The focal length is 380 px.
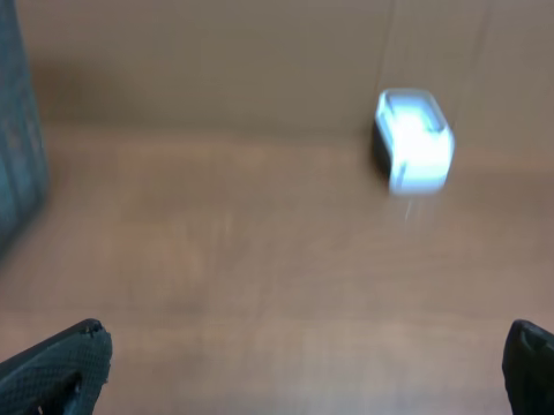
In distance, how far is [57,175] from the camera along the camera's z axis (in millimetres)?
547

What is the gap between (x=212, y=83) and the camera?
61.0cm

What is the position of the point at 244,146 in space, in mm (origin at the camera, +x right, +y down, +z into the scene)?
(-54, -102, 640)

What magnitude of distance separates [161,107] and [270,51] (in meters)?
0.21

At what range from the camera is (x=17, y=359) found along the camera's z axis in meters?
0.07

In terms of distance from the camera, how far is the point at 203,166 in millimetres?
582

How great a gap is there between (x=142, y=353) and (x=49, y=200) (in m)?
0.29

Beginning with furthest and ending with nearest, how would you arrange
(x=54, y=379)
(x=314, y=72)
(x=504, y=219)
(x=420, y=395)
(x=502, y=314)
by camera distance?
1. (x=314, y=72)
2. (x=504, y=219)
3. (x=502, y=314)
4. (x=420, y=395)
5. (x=54, y=379)

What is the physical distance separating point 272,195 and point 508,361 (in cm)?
44.0

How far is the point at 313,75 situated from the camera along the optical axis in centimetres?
59.5

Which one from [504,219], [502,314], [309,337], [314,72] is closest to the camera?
[309,337]

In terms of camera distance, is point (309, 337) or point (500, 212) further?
point (500, 212)

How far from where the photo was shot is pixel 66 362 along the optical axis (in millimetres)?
82

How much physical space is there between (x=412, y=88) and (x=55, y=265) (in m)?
0.56

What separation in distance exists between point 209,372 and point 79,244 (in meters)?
0.23

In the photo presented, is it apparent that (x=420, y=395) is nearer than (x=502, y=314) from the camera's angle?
Yes

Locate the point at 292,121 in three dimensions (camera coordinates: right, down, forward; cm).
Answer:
(2.8, -14.7, 63.9)

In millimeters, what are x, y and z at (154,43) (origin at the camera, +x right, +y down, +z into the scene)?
(-186, -250, 580)

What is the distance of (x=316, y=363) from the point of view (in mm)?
313

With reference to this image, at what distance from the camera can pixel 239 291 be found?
14.87 inches

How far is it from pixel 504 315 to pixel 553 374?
33.8 cm

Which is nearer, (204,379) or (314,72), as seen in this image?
(204,379)

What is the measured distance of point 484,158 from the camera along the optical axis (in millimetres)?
638
